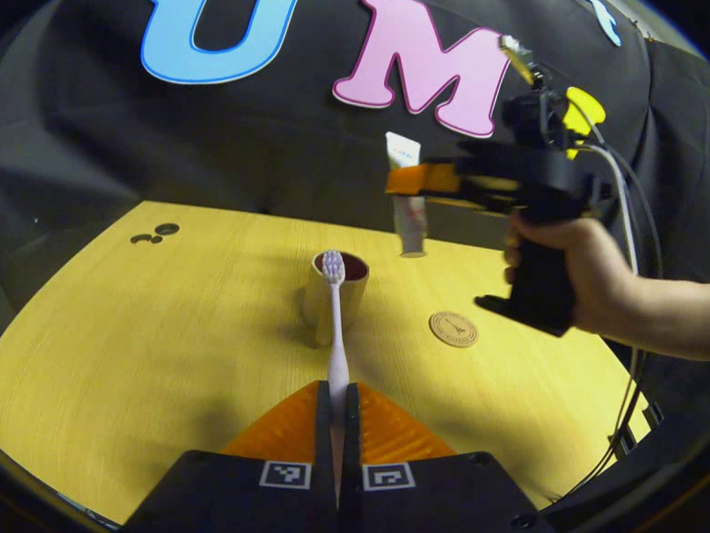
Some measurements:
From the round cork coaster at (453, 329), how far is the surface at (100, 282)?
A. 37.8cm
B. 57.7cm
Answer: B.
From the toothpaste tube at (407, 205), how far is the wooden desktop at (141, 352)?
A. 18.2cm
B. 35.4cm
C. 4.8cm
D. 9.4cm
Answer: B.
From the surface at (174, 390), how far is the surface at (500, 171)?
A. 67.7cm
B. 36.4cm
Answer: B.
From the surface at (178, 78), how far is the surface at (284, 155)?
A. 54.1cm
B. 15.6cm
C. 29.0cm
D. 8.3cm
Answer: C.
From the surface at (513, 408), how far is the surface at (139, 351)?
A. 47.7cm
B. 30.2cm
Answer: A.
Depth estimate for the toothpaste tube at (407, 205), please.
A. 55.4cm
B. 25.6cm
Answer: B.
